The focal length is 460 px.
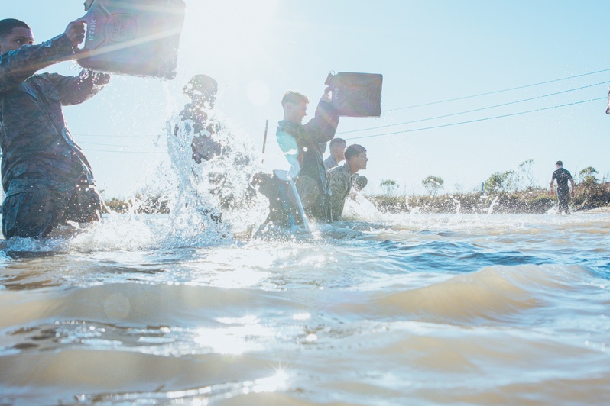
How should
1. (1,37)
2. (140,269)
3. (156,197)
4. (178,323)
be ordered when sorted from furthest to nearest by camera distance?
(156,197) > (1,37) > (140,269) > (178,323)

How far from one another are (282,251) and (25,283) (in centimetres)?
173

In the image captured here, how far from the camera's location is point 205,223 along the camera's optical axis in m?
4.58

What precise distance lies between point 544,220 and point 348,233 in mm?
5504

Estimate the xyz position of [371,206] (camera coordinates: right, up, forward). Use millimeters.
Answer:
(1673, -90, 11686)

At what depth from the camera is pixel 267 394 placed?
0.91 meters

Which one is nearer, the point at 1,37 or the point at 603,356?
the point at 603,356

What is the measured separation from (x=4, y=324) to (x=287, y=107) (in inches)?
195

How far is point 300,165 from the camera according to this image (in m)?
6.15

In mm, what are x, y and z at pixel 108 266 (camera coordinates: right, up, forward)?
(-1087, -354, 2528)

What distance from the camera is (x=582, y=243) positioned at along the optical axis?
4.29 m

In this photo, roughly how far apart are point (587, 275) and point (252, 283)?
1908 mm

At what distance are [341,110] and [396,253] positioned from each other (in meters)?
3.86

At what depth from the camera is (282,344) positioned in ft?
4.19

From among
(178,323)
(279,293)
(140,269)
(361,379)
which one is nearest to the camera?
(361,379)

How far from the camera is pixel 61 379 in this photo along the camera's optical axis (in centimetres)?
102

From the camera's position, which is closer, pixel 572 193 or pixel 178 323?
pixel 178 323

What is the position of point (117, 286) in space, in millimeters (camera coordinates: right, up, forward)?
(-787, -351, 1911)

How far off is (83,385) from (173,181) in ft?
13.6

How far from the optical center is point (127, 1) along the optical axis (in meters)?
3.38

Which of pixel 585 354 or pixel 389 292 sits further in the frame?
pixel 389 292

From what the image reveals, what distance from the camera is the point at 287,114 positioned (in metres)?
6.10

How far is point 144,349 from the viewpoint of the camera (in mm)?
1190
